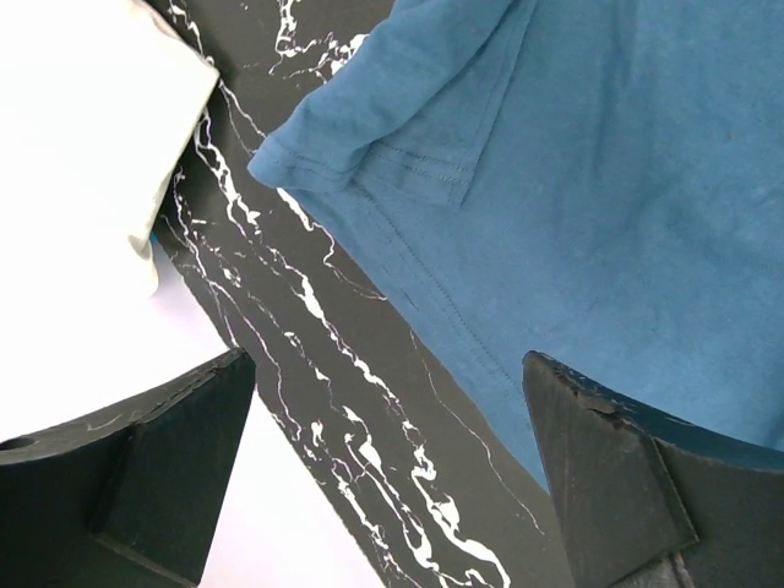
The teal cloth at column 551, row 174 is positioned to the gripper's right.
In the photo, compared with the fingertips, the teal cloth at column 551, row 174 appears higher.
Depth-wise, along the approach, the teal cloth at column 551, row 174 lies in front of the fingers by 8.7 centimeters.
